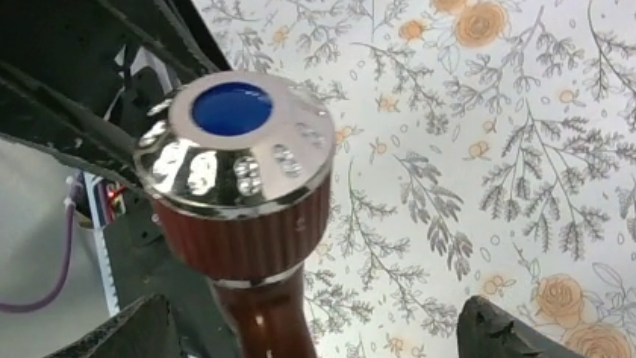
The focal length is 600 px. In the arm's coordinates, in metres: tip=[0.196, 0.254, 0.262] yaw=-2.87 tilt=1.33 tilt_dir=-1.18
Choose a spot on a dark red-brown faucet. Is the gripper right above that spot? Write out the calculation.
Dark red-brown faucet: pixel (233, 158)
Where the gripper would land: (311, 310)
Offset right in the image ≈ 0.011 m, ignoring height (the point only appears left of the landing spot because of the viewpoint)
Offset up in the image ≈ 0.011 m
Image right, in the arm's axes = (cos(yaw), sin(yaw)) = (cos(-2.87), sin(-2.87)) = (-0.963, -0.268)
Image up, in the arm's axes = (-sin(yaw), cos(yaw)) = (0.268, -0.963)
Move = offset right * image right + offset up * image up = 0.011 * (-0.963, -0.268) + 0.011 * (0.268, -0.963) = (-0.008, -0.014) m
Goal = tip + move = (0.196, 0.254) + (-0.008, -0.014) = (0.188, 0.240) m
Length of the move = sqrt((-0.008)^2 + (-0.014)^2) = 0.016 m
Lined up (within 0.02 m)? 0.016 < 0.02, so yes
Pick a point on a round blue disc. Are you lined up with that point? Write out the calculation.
Round blue disc: pixel (233, 108)
Where the gripper would land: (311, 310)
Offset right in the image ≈ 0.009 m, ignoring height (the point only appears left of the landing spot because of the viewpoint)
Offset up in the image ≈ 0.024 m
Image right, in the arm's axes = (cos(yaw), sin(yaw)) = (cos(-2.87), sin(-2.87)) = (-0.963, -0.268)
Image up, in the arm's axes = (-sin(yaw), cos(yaw)) = (0.268, -0.963)
Move = offset right * image right + offset up * image up = 0.009 * (-0.963, -0.268) + 0.024 * (0.268, -0.963) = (-0.002, -0.026) m
Goal = tip + move = (0.196, 0.254) + (-0.002, -0.026) = (0.194, 0.228) m
Length of the move = sqrt((-0.002)^2 + (-0.026)^2) = 0.026 m
Lined up (within 0.02 m)? 0.026 >= 0.02, so no
